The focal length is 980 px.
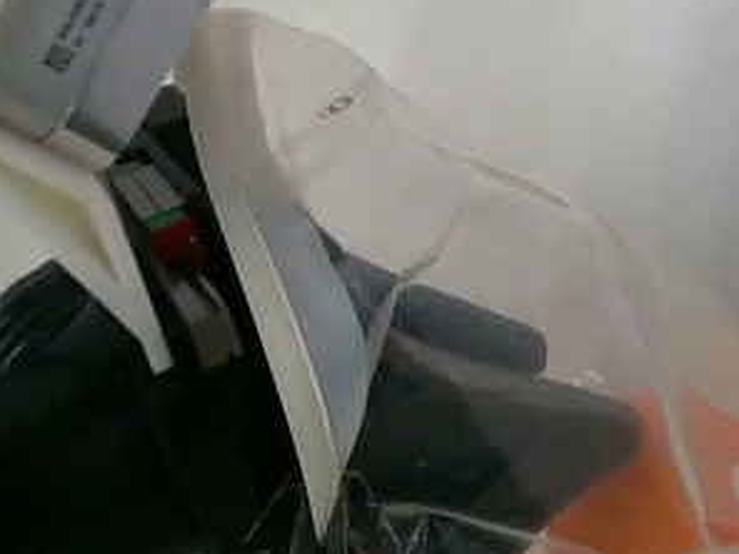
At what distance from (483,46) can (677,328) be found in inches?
5.52

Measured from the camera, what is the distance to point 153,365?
0.509 feet

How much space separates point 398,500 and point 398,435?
0.013m

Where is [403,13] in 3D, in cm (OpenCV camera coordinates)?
(1.3, -10.6, 40.6)

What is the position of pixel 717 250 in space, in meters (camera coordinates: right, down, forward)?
(0.108, -0.008, 0.308)

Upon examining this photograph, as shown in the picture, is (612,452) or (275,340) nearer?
(275,340)

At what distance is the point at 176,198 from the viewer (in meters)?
0.163

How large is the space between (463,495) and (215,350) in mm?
65

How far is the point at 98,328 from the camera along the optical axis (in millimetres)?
169

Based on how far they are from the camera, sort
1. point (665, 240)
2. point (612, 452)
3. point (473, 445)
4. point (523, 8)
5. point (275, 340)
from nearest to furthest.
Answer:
point (275, 340) < point (473, 445) < point (612, 452) < point (665, 240) < point (523, 8)

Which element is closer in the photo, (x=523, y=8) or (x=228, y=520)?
(x=228, y=520)

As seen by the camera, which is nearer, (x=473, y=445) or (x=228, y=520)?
(x=228, y=520)

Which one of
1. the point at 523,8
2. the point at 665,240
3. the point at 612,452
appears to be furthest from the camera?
the point at 523,8

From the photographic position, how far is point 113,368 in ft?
0.543

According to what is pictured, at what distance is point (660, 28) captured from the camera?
13.32 inches

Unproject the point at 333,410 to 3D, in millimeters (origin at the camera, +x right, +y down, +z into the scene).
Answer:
(-5, 19, 136)

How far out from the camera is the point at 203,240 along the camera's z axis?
0.159m

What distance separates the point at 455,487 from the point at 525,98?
207 mm

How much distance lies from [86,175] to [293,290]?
0.035 m

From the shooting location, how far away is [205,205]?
0.159m

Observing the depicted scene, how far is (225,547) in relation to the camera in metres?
0.165

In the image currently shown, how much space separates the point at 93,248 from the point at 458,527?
3.61 inches

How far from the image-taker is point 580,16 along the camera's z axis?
0.358 metres
